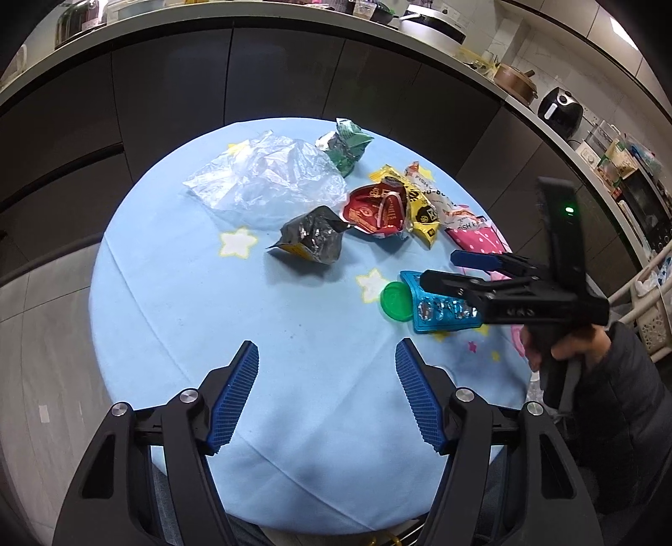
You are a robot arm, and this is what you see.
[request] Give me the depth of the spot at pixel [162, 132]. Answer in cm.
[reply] 55.7 cm
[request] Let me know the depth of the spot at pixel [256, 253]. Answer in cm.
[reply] 23.1 cm
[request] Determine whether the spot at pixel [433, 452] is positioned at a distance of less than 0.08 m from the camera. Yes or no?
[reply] No
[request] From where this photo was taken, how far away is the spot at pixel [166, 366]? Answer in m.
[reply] 0.156 m
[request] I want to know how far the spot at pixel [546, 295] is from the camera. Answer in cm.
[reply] 12.8 cm
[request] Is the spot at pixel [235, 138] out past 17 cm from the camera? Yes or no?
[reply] Yes
